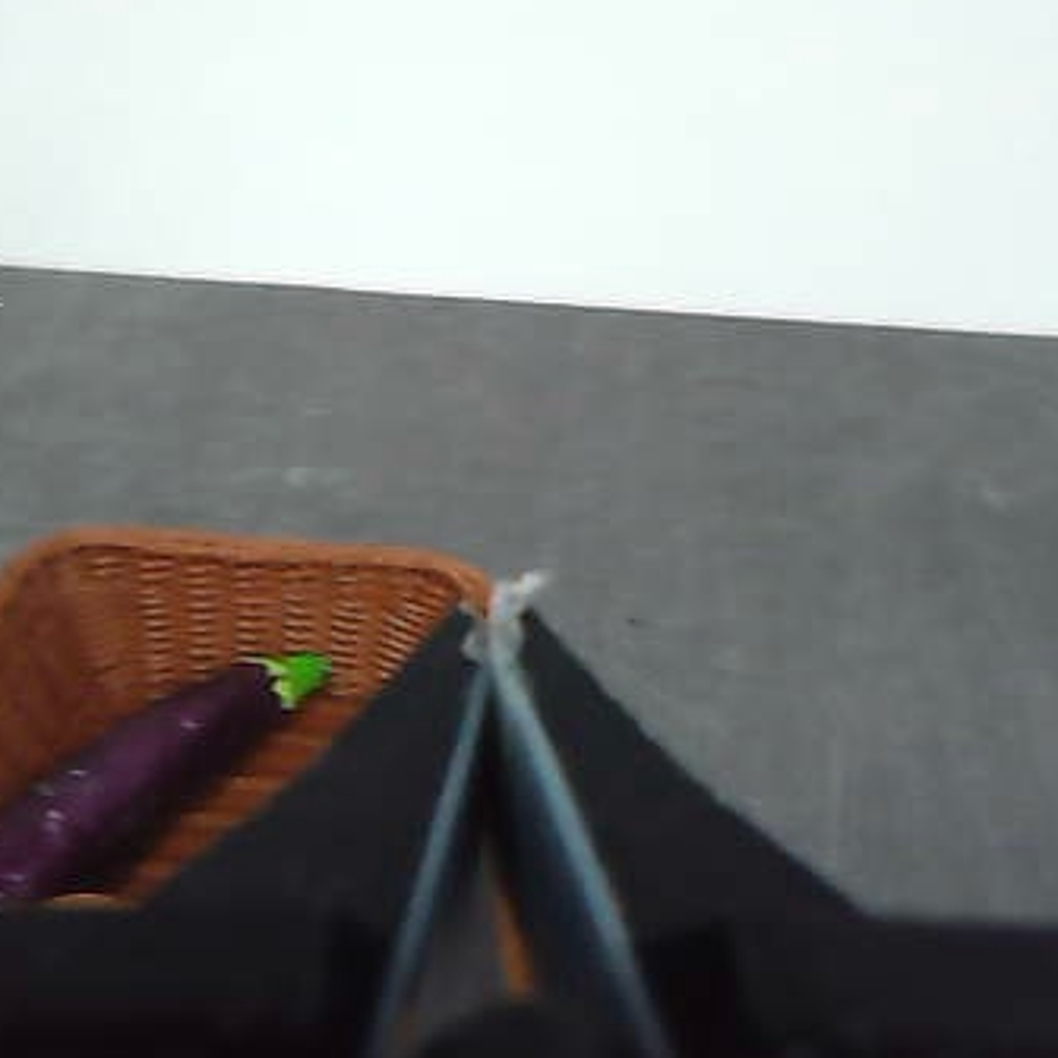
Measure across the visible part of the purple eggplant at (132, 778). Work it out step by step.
True size ≈ 3.9 cm
Edge pixels: (101, 736), (166, 822)
Size in the image = √((166 − 101)² + (822 − 736)²) = 108 px
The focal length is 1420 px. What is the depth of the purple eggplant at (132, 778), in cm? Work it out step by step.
Depth = focal length × true size / size in the image = 1420 × 3.9 / 108 = 51.3 cm
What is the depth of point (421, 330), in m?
0.829
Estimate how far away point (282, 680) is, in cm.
54.5
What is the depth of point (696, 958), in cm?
6.3
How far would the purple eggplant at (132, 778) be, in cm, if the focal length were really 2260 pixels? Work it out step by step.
Depth = focal length × true size / size in the image = 2260 × 3.9 / 108 = 81.6 cm
